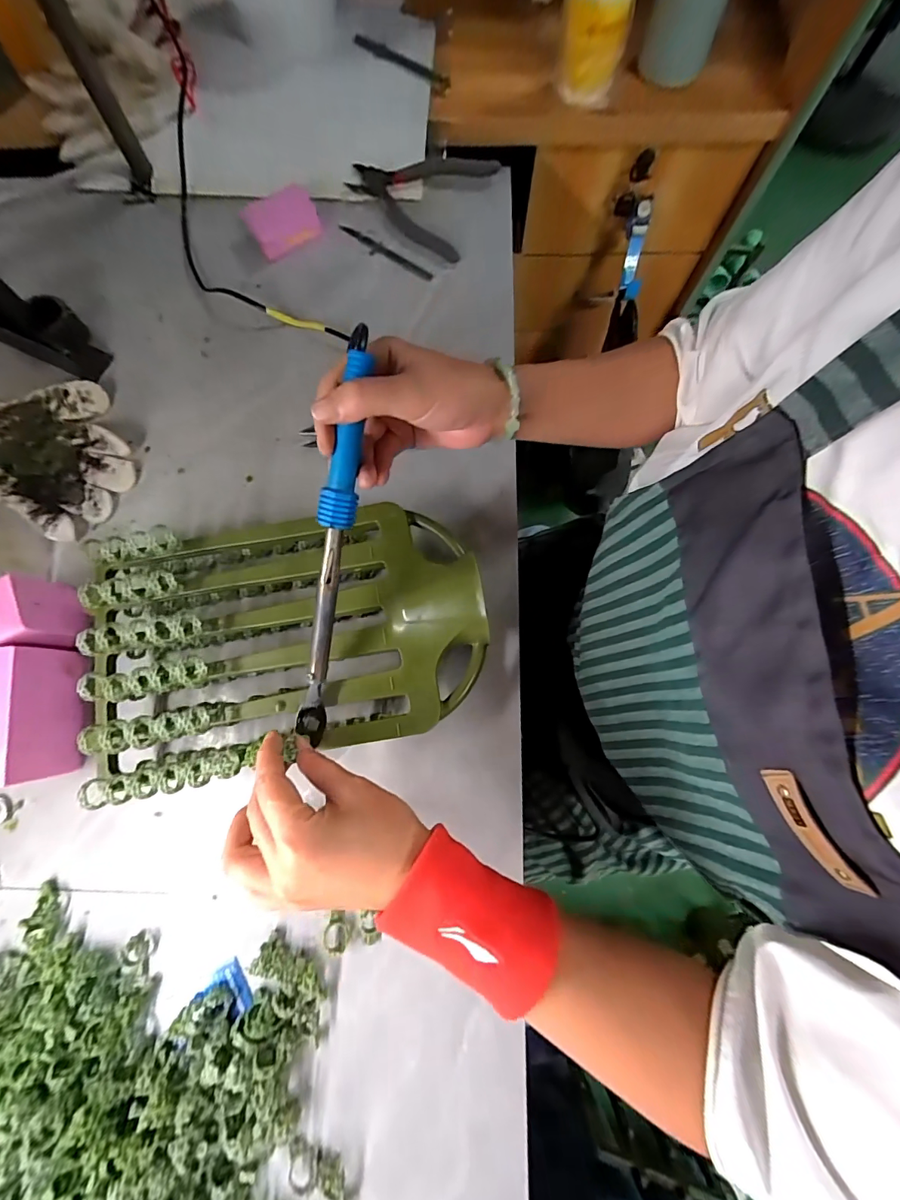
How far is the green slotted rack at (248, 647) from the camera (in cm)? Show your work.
Edges: (77, 685), (488, 629)
True span parallel to the image plane: about 36.2 cm
Span in pixels = sqrt((488 - 77)^2 + (685 - 629)^2) = 415 px
Focal length: about 430 px
Distance = focal length * true span / span in pixels = 430 * 36.2 / 415 = 37.5 cm
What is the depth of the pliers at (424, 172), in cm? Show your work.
Edges: (353, 167), (501, 167)
True span parallel to the image plane: about 17.7 cm
Span in pixels = 501 - 353 = 148 px
Distance = focal length * true span / span in pixels = 430 * 17.7 / 148 = 51.4 cm
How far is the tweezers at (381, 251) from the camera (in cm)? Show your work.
Edges: (338, 228), (433, 278)
True span parallel to the image plane: about 12.7 cm
Span in pixels = sqrt((433 - 338)^2 + (278 - 228)^2) = 107 px
Distance = focal length * true span / span in pixels = 430 * 12.7 / 107 = 51.0 cm
